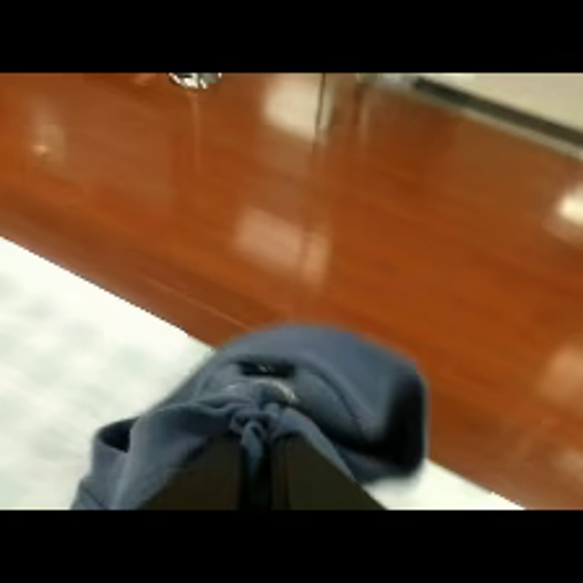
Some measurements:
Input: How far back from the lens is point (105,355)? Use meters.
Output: about 0.808m
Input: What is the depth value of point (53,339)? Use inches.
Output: about 32.3in
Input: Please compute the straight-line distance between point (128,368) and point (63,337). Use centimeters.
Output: about 10.7cm
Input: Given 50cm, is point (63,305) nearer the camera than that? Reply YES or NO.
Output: NO
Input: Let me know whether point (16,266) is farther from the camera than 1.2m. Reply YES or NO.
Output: NO
